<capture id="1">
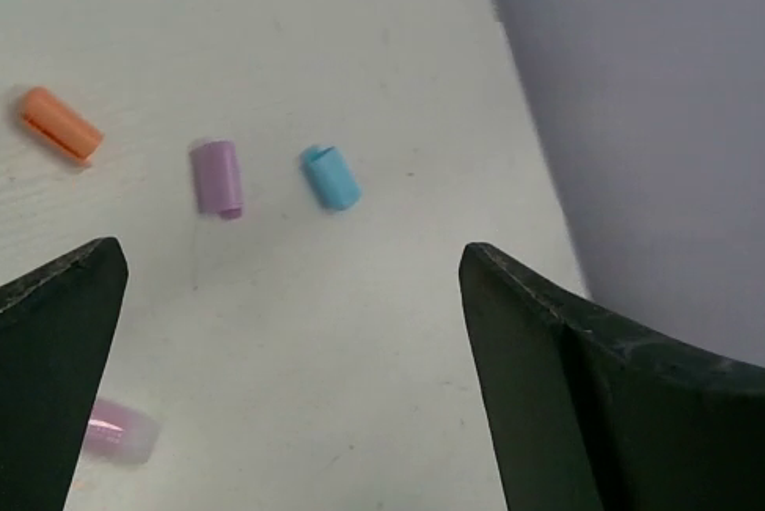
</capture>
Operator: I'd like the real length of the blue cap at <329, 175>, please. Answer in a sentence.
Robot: It comes to about 4.8 centimetres.
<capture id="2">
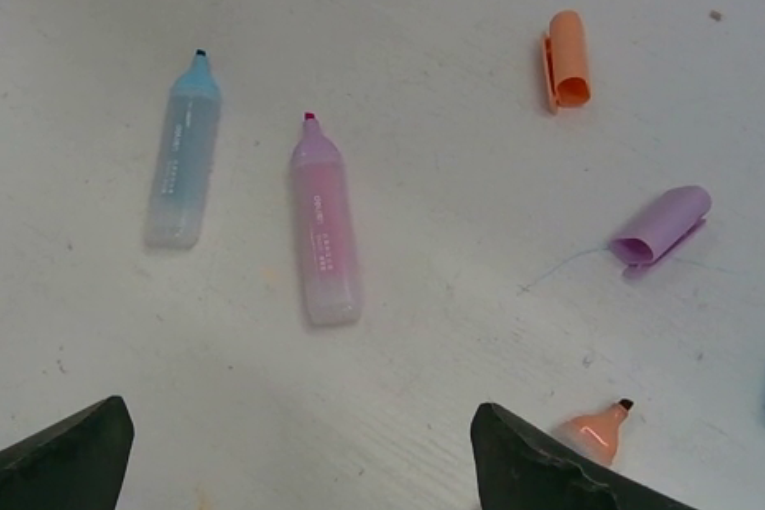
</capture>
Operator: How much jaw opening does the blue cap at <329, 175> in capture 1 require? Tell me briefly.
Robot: About 2.7 centimetres.
